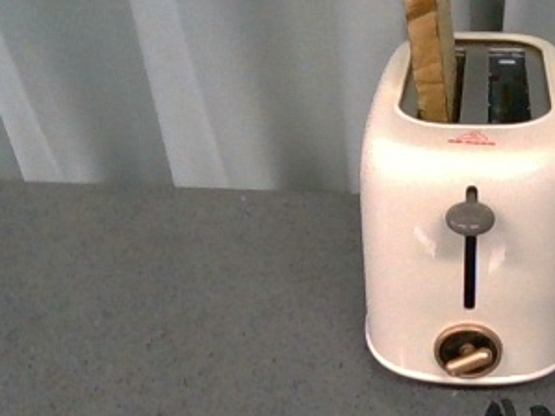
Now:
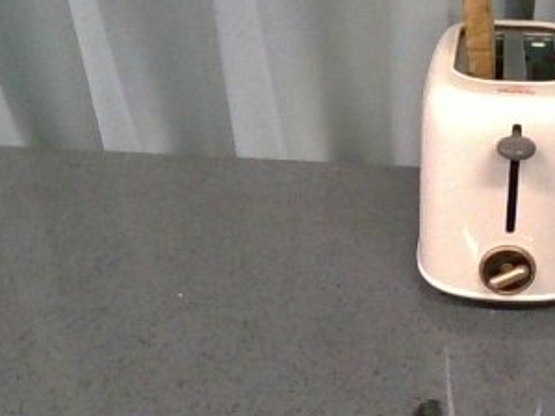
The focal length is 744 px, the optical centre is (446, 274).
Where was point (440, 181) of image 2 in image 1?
[383, 249]
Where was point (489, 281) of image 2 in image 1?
[446, 364]
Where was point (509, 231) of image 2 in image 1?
[468, 308]
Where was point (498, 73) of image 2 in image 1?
[455, 105]
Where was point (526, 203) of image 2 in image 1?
[487, 277]
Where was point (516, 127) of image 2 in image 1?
[472, 190]
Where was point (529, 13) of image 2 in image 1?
[498, 18]
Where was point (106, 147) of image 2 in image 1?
[25, 176]
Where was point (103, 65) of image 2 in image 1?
[8, 87]
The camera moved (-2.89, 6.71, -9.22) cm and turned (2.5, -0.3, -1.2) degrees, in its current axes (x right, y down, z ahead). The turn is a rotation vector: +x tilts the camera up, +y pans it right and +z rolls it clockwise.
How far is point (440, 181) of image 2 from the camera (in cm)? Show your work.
Match in image 1: (383, 249)
Lens distortion: small
Corrected for the turn = (383, 249) rotated by (-2.5, 0.3, 1.2) degrees = (387, 280)
Disparity in y = 280 - 181 = 99 px
Pixels from centre = 280 - 274 = 6 px
Depth = (focal length * move down - pixels from centre * move ahead) / disparity = (744 * 6.71 - 6 * (-9.22)) / 99 = (4992.24 - (-55.32)) / 99 = 5047.56 / 99 = 51.0 cm
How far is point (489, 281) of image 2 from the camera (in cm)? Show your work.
Match in image 1: (446, 364)
Lens distortion: small
Corrected for the turn = (446, 364) rotated by (-2.5, 0.3, 1.2) degrees = (448, 397)
Disparity in y = 397 - 281 = 116 px
Pixels from centre = 397 - 274 = 123 px
Depth = (focal length * move down - pixels from centre * move ahead) / disparity = (744 * 6.71 - 123 * (-9.22)) / 116 = (4992.24 - (-1134.06)) / 116 = 6126.3 / 116 = 52.8 cm
